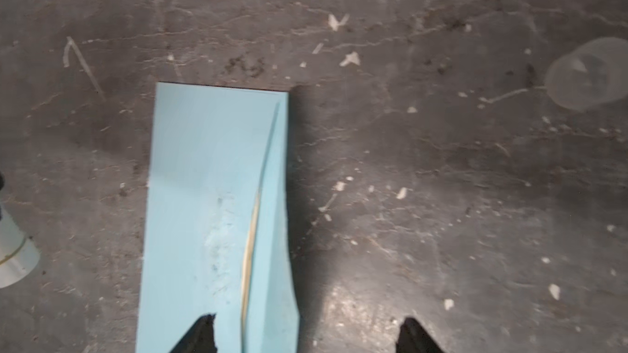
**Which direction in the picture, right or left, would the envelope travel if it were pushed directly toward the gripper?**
right

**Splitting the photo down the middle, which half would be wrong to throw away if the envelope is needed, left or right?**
left

